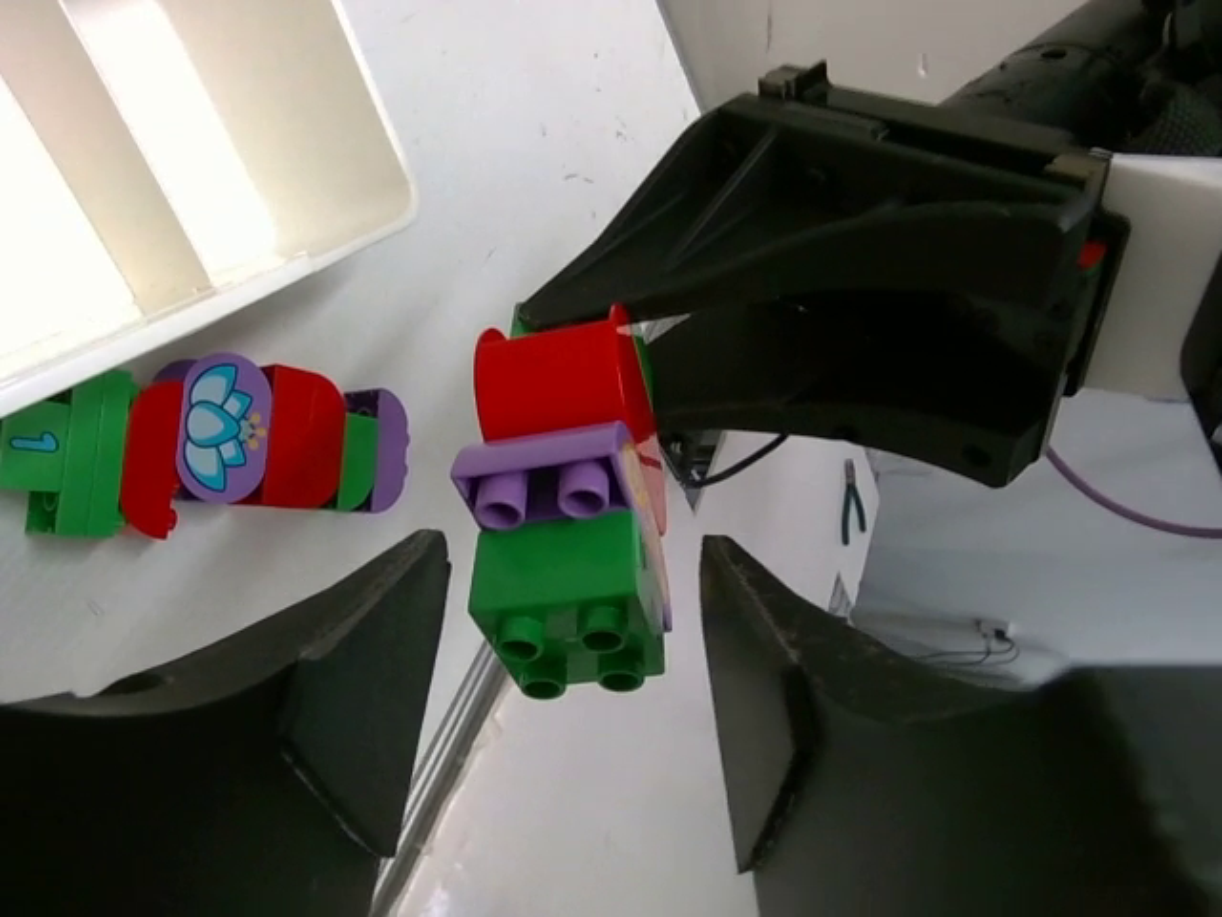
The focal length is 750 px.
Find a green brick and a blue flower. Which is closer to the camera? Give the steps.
Green brick: at (566, 593), depth ≈ 13.3 cm
Blue flower: at (222, 430), depth ≈ 31.1 cm
Depths: 13.3 < 31.1
Answer: green brick
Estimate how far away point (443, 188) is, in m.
0.456
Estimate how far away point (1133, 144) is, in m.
0.192
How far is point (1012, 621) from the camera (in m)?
2.492
